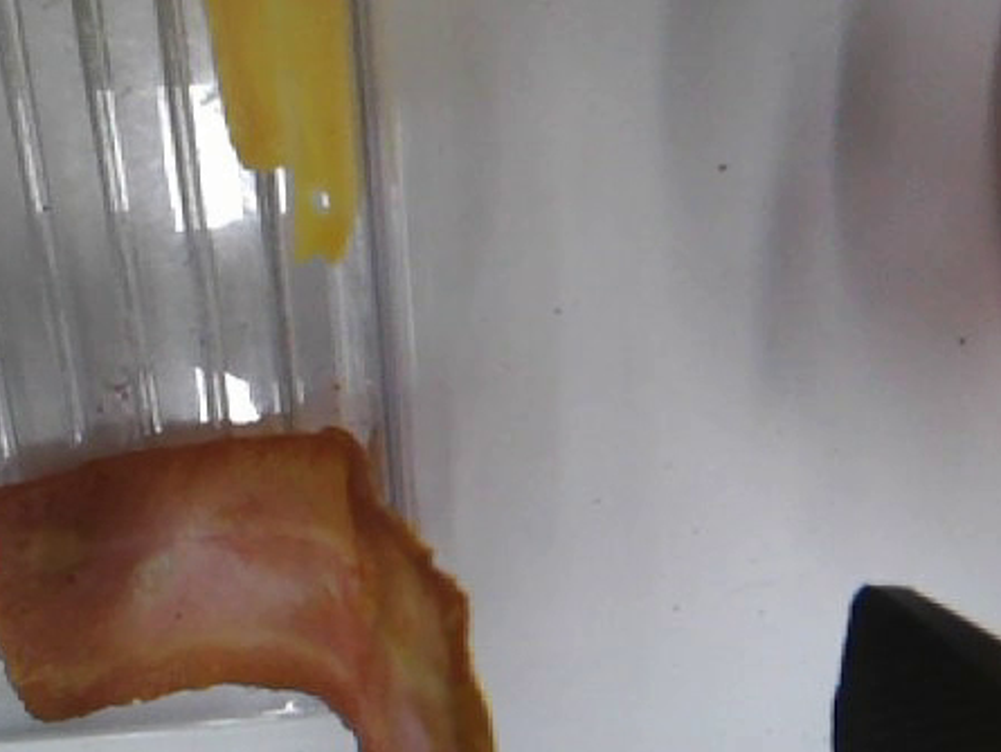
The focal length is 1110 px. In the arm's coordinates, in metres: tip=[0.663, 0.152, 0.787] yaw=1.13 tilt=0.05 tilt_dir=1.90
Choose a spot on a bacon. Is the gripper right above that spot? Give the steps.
Bacon: pixel (145, 575)
Going straight down, the gripper lands at: (397, 672)
Error right in the picture: about -0.036 m
Error up in the picture: about -0.017 m, ignoring height (the point only appears above the landing spot because of the viewpoint)
Picture right, in the arm's axes = (cos(yaw), sin(yaw)) = (cos(1.13), sin(1.13)) = (0.427, 0.904)
Picture up, in the arm's axes = (-sin(yaw), cos(yaw)) = (-0.904, 0.427)
Move = error right * picture right + error up * picture up = -0.036 * (0.427, 0.904) + (-0.017) * (-0.904, 0.427) = (0.000, -0.040) m
Target = tip + move = (0.663, 0.152) + (0.000, -0.040) = (0.663, 0.112) m
Length of the move = sqrt(0.000^2 + (-0.040)^2) = 0.040 m
Lined up (within 0.02 m)? 0.040 >= 0.02, so no
